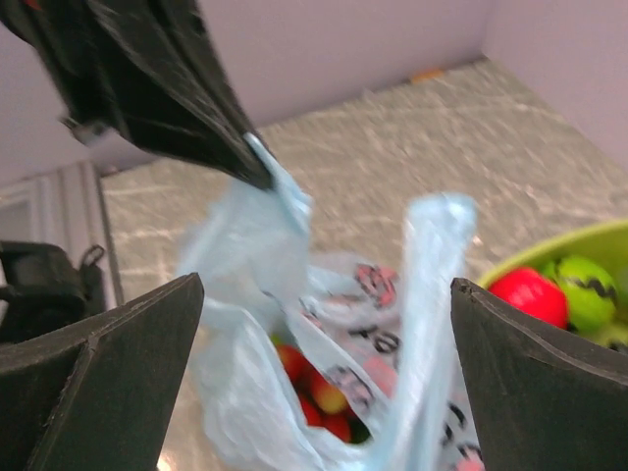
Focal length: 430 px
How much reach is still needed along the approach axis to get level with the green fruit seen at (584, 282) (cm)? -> Around 15.6cm forward.
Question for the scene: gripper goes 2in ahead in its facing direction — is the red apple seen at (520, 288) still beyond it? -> yes
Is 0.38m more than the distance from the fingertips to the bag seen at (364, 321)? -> yes
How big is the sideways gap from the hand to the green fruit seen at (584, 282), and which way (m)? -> It's 0.251m right.
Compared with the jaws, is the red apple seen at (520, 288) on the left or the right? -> Right, judging by the image.
